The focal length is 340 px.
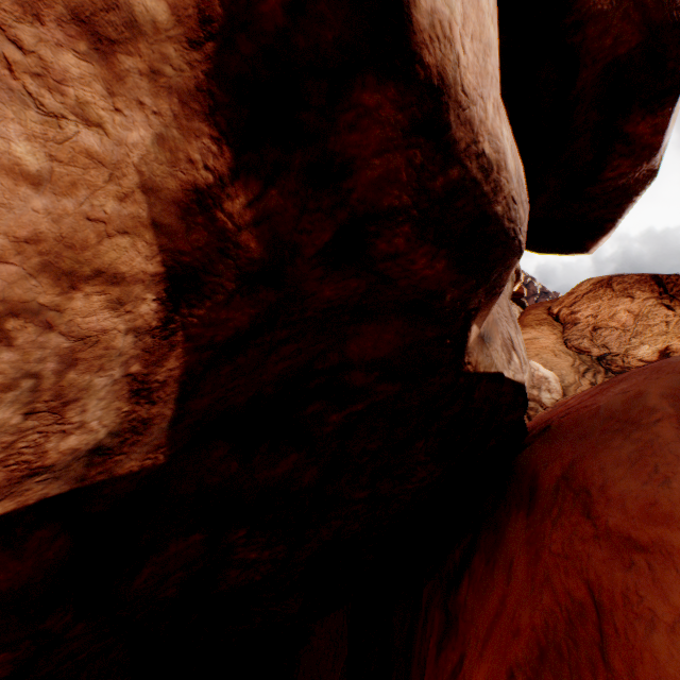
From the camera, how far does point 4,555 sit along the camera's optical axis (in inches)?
91.5

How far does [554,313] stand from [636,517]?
46.5 m

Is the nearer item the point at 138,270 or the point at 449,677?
the point at 138,270

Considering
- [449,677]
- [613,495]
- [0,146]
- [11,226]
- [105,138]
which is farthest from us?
[449,677]

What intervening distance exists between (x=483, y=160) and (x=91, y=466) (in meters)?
3.33

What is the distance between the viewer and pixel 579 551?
1.87 m

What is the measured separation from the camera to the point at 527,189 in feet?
15.1

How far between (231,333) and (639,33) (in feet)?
16.5

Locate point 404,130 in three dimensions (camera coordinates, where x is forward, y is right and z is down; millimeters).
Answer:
(1837, 347, -1134)

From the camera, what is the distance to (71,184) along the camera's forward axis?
1272 millimetres

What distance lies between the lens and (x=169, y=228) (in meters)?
1.65

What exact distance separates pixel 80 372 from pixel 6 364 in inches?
12.4

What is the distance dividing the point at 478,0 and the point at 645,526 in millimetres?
2813

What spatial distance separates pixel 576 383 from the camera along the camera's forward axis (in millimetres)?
37219

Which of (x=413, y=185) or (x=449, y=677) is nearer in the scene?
(x=413, y=185)

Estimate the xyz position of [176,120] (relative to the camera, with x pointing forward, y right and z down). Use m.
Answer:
(1.43, -0.69, -0.92)

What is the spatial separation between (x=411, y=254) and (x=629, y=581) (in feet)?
6.67

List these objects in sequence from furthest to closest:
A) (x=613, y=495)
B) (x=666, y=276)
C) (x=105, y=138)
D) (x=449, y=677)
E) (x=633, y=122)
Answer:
1. (x=666, y=276)
2. (x=633, y=122)
3. (x=449, y=677)
4. (x=613, y=495)
5. (x=105, y=138)

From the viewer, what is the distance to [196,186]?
1.59m

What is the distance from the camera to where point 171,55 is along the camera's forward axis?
1.29m

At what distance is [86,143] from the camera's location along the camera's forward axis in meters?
1.26

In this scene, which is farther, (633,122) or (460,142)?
(633,122)

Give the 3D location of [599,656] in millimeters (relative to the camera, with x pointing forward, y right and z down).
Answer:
(1511, 1154, 1405)
